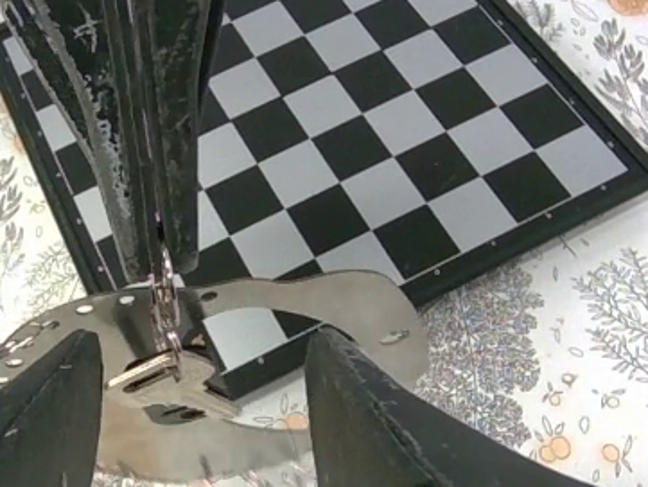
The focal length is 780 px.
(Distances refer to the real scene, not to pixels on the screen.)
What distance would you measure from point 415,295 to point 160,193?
0.292 metres

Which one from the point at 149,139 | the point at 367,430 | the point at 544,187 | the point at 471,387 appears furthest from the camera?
the point at 544,187

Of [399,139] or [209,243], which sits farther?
[399,139]

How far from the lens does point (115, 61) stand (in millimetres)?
134

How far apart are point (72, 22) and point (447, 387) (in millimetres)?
334

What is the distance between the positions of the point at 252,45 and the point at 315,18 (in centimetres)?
4.5

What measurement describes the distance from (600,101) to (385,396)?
0.417 metres

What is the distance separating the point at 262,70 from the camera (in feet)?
1.623

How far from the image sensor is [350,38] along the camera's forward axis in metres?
0.505

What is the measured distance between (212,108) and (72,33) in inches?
13.98

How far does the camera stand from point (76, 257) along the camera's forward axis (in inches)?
17.11

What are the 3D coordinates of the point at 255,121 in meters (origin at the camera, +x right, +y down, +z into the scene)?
(-0.043, -0.075, 0.477)

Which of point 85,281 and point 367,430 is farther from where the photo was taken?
point 85,281

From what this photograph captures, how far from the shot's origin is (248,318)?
0.420 metres

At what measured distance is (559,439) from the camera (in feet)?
1.356

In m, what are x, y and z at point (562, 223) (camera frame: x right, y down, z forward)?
(0.128, -0.011, 0.448)

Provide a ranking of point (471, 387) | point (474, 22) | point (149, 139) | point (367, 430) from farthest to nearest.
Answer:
1. point (474, 22)
2. point (471, 387)
3. point (149, 139)
4. point (367, 430)

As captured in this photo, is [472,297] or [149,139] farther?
[472,297]

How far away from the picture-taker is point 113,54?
0.440 ft

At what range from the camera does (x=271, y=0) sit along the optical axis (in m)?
0.521

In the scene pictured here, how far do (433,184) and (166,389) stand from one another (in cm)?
31.4

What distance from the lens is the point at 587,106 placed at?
0.480 meters

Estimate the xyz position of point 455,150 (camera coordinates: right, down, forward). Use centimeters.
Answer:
(7.4, -5.4, 46.8)
